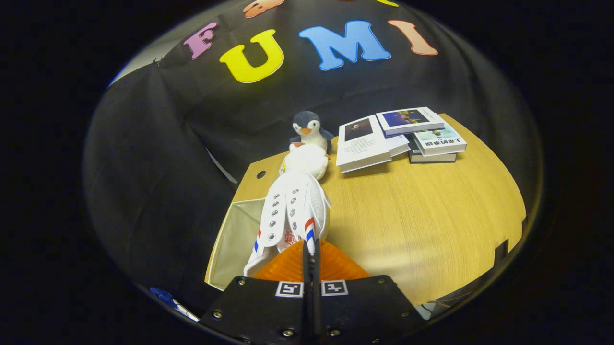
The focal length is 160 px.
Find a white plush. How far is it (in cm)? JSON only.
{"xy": [305, 159], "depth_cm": 51.4}
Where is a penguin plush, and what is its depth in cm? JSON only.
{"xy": [316, 135], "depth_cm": 58.1}
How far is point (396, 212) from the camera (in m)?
0.355
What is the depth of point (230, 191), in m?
1.051
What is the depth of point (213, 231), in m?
0.841
